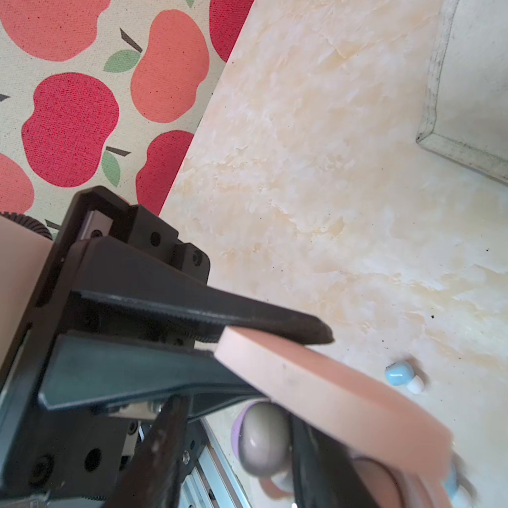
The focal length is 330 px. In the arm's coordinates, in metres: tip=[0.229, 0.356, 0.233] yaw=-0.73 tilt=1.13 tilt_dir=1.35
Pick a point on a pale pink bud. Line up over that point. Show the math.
Pale pink bud: pixel (262, 439)
Where the gripper would land: (237, 414)
Error right in the image ≈ 0.010 m
Error up in the image ≈ -0.006 m
Image right, in the arm's axes = (cos(yaw), sin(yaw)) = (cos(-0.73), sin(-0.73)) = (0.745, -0.667)
Image up, in the arm's axes = (-sin(yaw), cos(yaw)) = (0.667, 0.745)
Move = error right × image right + error up × image up = 0.010 × (0.745, -0.667) + (-0.006) × (0.667, 0.745) = (0.003, -0.011) m
Goal = tip + move = (0.229, 0.356) + (0.003, -0.011) = (0.232, 0.345) m
Distance to move = √(0.003² + (-0.011)²) = 0.011 m
Lined up before moving (within 0.02 m)? 0.011 < 0.02, so yes
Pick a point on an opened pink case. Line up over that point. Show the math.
Opened pink case: pixel (424, 498)
Where the gripper would land: (237, 414)
Error right in the image ≈ 0.042 m
Error up in the image ≈ -0.014 m
Image right, in the arm's axes = (cos(yaw), sin(yaw)) = (cos(-0.73), sin(-0.73)) = (0.745, -0.667)
Image up, in the arm's axes = (-sin(yaw), cos(yaw)) = (0.667, 0.745)
Move = error right × image right + error up × image up = 0.042 × (0.745, -0.667) + (-0.014) × (0.667, 0.745) = (0.022, -0.038) m
Goal = tip + move = (0.229, 0.356) + (0.022, -0.038) = (0.251, 0.318) m
Distance to move = √(0.022² + (-0.038)²) = 0.044 m
Lined up before moving (within 0.02 m)? 0.044 ≥ 0.02, so no
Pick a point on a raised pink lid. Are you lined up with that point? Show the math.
Raised pink lid: pixel (348, 402)
Where the gripper would land: (237, 414)
Error right in the image ≈ 0.041 m
Error up in the image ≈ 0.003 m
Image right, in the arm's axes = (cos(yaw), sin(yaw)) = (cos(-0.73), sin(-0.73)) = (0.745, -0.667)
Image up, in the arm's axes = (-sin(yaw), cos(yaw)) = (0.667, 0.745)
Move = error right × image right + error up × image up = 0.041 × (0.745, -0.667) + 0.003 × (0.667, 0.745) = (0.033, -0.025) m
Goal = tip + move = (0.229, 0.356) + (0.033, -0.025) = (0.262, 0.331) m
Distance to move = √(0.033² + (-0.025)²) = 0.041 m
Lined up (within 0.02 m)? 0.041 ≥ 0.02, so no
